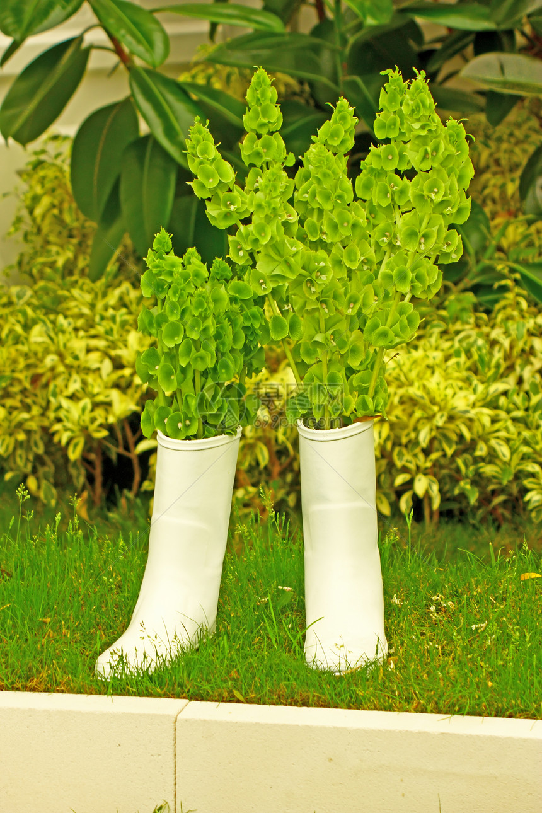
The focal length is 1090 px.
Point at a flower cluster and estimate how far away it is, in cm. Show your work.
Position in the image: (197, 345)
Endpoints: (190, 249), (205, 436)
Apparent size = √((205 − 190)² + (436 − 249)²) = 188 px
Actual size ≈ 27.0 cm
Depth = focal length × actual size ÷ apparent size = 1090 × 27.0 ÷ 188 = 156.5 cm
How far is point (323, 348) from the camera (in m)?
1.560
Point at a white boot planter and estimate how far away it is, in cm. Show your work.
Position in the image: (340, 312)
Endpoints: (340, 101), (340, 670)
Apparent size = 670 − 101 = 569 px
Actual size ≈ 81.1 cm
Depth = focal length × actual size ÷ apparent size = 1090 × 81.1 ÷ 569 = 155.4 cm
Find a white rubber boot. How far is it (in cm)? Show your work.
Position in the image: (341, 547)
Endpoints: (336, 430), (346, 669)
Apparent size = √((346 − 336)² + (669 − 430)²) = 239 px
Actual size ≈ 34.2 cm
Depth = focal length × actual size ÷ apparent size = 1090 × 34.2 ÷ 239 = 156.0 cm
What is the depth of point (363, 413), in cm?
156.0
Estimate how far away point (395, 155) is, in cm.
153.4
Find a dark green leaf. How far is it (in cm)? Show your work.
Position in the image: (274, 55)
Endpoints: (205, 55), (319, 61)
Apparent size = √((319 − 205)² + (61 − 55)²) = 114 px
Actual size ≈ 24.4 cm
Depth = focal length × actual size ÷ apparent size = 1090 × 24.4 ÷ 114 = 233.3 cm
